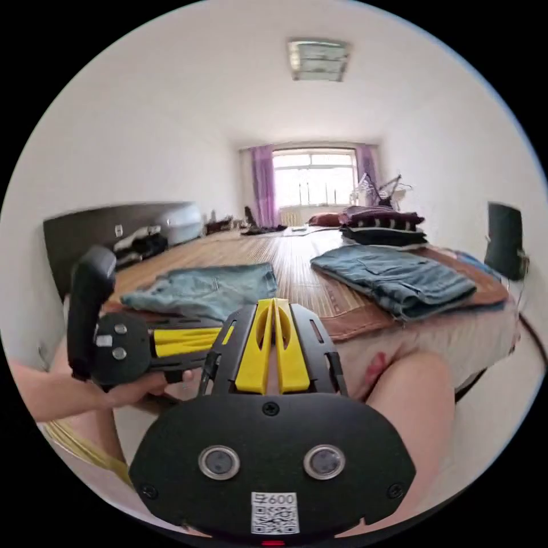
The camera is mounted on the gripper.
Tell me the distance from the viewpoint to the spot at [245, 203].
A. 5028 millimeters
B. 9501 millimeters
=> A. 5028 millimeters
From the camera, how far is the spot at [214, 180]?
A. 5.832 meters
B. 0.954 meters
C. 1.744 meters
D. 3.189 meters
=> D. 3.189 meters
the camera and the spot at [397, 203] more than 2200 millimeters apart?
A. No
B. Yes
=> B. Yes
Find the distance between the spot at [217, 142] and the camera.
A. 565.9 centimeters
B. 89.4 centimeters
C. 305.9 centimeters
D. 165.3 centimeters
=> C. 305.9 centimeters
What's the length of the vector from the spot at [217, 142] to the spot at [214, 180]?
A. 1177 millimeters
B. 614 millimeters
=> A. 1177 millimeters
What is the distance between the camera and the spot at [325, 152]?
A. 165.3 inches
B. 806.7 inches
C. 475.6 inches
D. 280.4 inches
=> A. 165.3 inches
